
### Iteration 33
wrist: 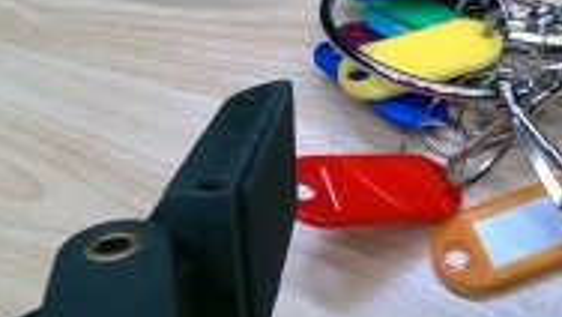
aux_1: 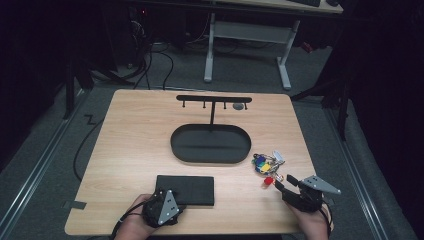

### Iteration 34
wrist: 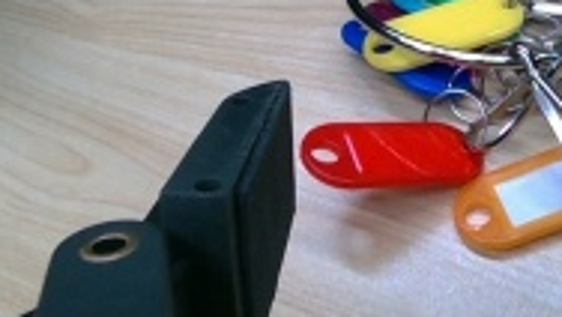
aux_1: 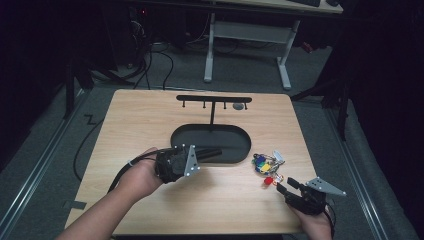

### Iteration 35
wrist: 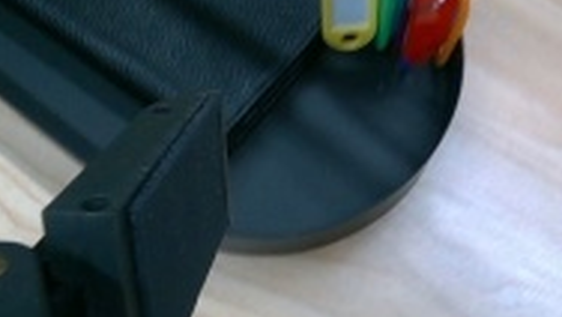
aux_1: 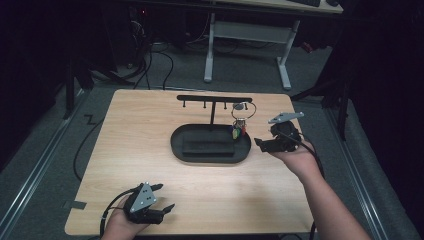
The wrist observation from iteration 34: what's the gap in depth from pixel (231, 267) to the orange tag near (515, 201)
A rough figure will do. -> ~74 mm
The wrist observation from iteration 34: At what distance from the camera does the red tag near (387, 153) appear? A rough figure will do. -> ~157 mm
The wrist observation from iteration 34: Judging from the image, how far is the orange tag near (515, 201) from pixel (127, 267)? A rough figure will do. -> ~108 mm
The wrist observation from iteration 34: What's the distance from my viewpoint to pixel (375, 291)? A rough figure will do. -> ~154 mm
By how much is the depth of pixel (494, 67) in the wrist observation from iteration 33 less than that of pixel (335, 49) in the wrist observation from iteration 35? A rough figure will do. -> 104 mm
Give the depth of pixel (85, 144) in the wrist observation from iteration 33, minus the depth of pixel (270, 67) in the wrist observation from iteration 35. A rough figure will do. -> -46 mm
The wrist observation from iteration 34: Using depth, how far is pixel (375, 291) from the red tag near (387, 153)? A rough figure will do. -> ~33 mm
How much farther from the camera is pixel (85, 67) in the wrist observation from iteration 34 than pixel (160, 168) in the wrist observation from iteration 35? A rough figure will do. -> 160 mm
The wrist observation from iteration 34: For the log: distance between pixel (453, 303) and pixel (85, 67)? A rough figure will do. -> ~158 mm
